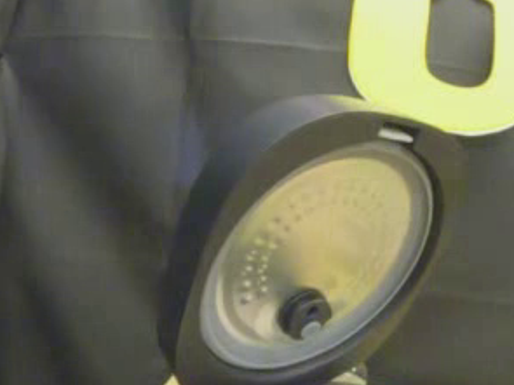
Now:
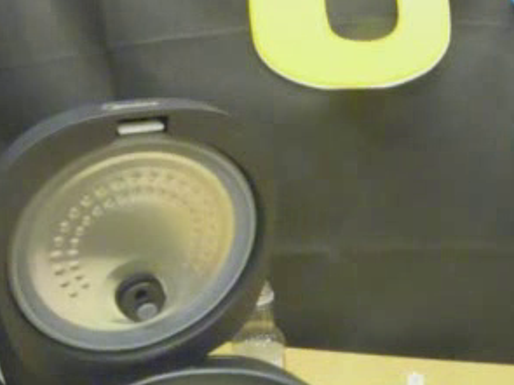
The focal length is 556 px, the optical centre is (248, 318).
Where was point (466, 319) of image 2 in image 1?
[489, 360]
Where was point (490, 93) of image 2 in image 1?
out of view
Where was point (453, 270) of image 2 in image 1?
[488, 313]
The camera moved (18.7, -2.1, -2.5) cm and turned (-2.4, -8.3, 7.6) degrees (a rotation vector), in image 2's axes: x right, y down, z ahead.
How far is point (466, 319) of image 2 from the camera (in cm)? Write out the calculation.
Match in image 1: (489, 360)
Lens distortion: too large to triangulate
Estimated depth ≈ 81.9 cm
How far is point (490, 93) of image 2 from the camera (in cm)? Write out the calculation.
Match in image 1: out of view, so can't triangulate
Estimated depth ≈ 67.6 cm
